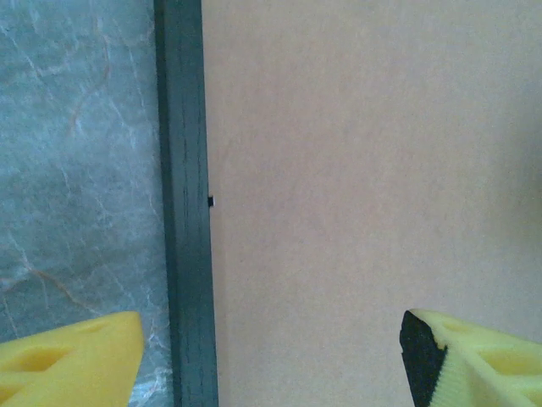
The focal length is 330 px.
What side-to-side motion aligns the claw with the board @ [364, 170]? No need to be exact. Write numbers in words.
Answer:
right by five centimetres
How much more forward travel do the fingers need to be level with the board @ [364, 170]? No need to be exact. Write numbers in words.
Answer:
eleven centimetres
